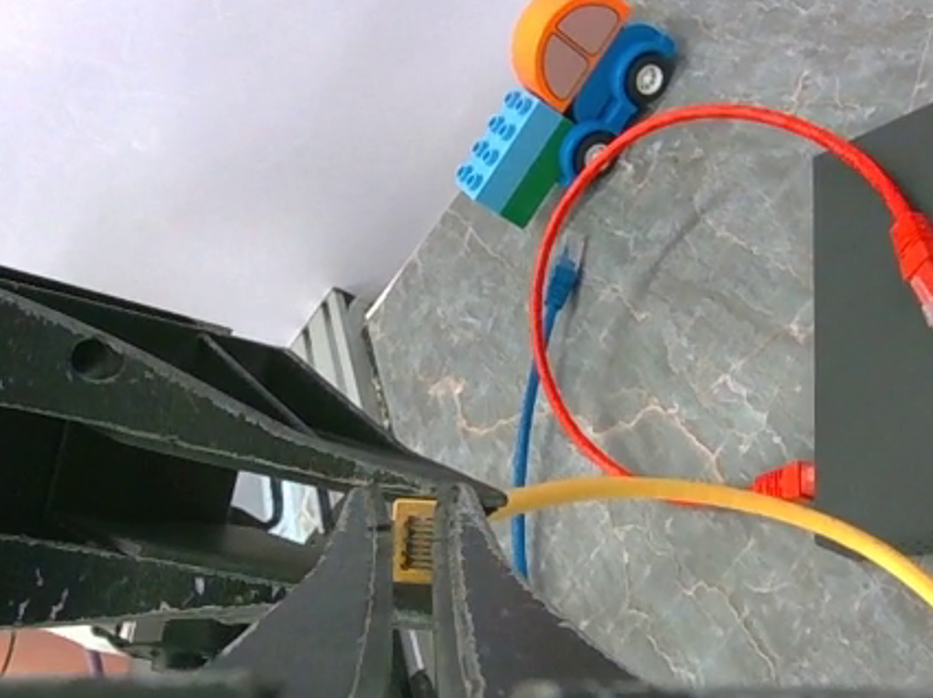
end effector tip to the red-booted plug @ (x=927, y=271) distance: 23.2 centimeters.
